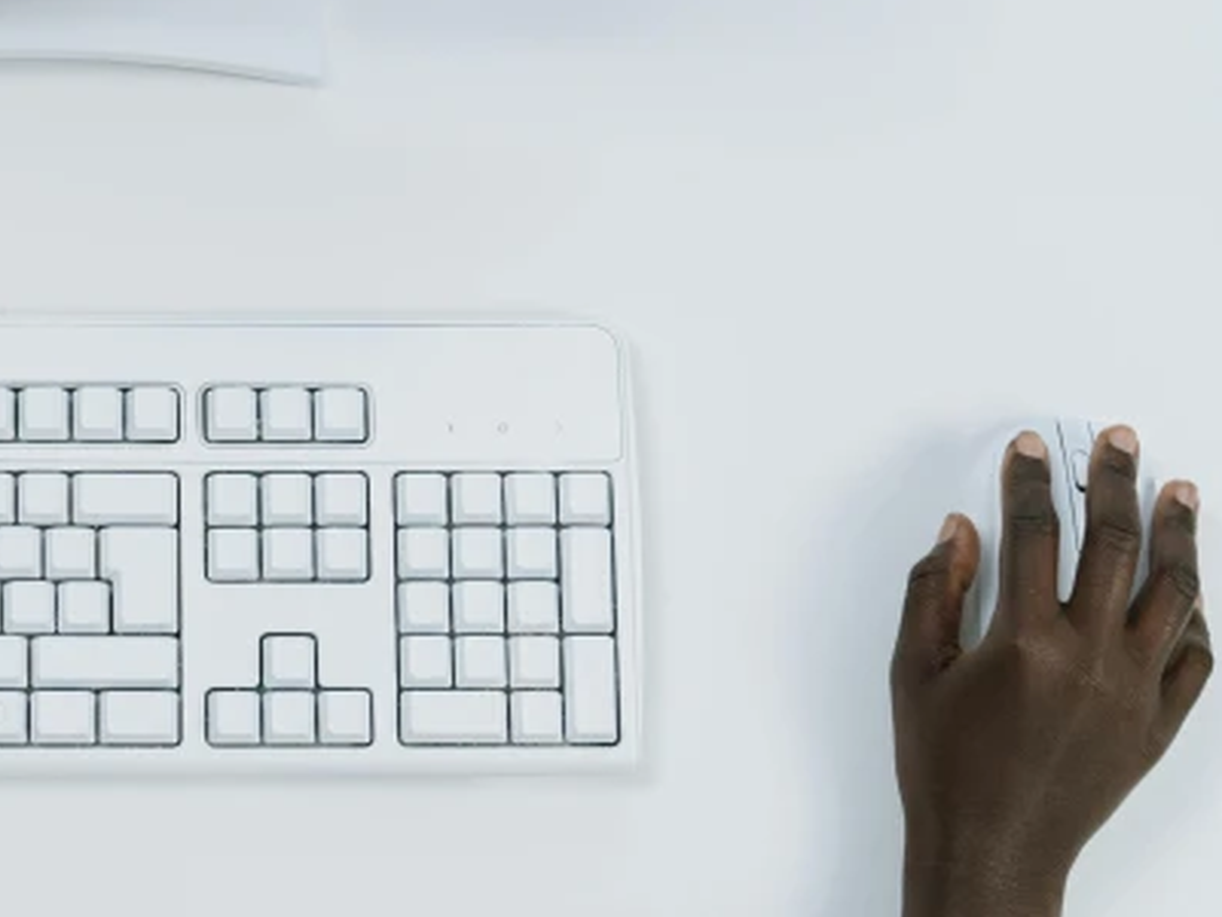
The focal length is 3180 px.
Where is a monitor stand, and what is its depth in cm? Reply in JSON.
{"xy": [19, 29], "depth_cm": 112.0}
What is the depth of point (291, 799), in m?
1.09
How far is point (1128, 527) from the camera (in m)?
1.10
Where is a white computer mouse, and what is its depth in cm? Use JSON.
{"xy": [1067, 505], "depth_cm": 111.0}
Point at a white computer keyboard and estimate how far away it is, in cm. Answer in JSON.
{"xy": [25, 530], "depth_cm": 108.5}
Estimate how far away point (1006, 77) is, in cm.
114.5
